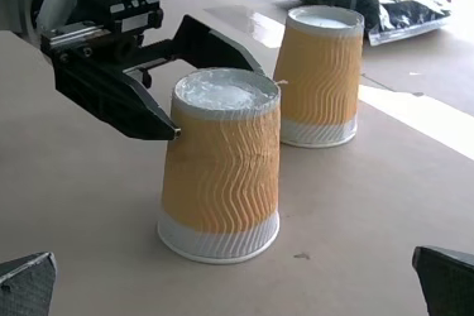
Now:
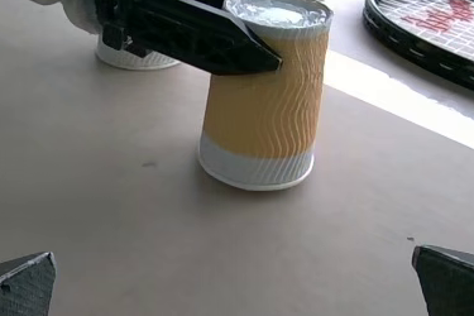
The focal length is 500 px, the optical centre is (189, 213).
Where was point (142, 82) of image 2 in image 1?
[307, 162]
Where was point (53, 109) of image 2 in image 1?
hidden
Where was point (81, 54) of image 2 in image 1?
hidden
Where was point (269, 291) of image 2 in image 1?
out of view
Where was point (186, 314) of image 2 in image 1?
out of view
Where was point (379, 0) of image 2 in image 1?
out of view
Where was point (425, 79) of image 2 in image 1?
out of view
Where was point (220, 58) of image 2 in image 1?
moved
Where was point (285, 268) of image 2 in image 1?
out of view
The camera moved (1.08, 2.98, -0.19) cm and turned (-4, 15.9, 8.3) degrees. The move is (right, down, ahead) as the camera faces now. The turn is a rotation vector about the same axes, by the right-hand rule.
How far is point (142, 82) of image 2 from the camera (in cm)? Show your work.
Same point in image 1: (307, 162)
Lens distortion: small
With the camera's turn undone = (307, 162) rotated by (4, -15.9, -8.3) degrees = (156, 122)
Parallax in y = 122 − 82 = 40 px
Pixels from centre = 122 − 213 = -91 px
Depth = (focal length × move down − pixels from centre × move ahead) / parallax = (500 × 2.98 − (-91) × (-0.19)) / 40 = (1490 − 17.29) / 40 = 1472.71 / 40 = 36.8 cm
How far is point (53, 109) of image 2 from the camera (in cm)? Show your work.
Same point in image 1: hidden, so can't triangulate
Estimated depth ≈ 32.8 cm
